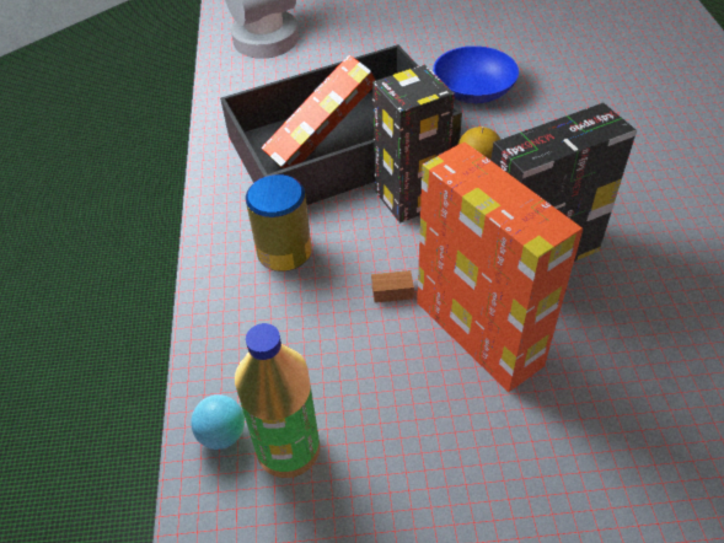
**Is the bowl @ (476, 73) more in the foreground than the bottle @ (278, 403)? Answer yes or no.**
no

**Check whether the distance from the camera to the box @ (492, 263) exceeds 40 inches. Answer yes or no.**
no

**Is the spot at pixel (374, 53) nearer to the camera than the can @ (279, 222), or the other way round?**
can @ (279, 222)

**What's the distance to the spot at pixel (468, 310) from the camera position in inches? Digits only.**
31.7

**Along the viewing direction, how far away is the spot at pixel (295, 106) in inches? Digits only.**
45.0

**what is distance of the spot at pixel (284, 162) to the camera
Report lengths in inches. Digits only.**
40.6

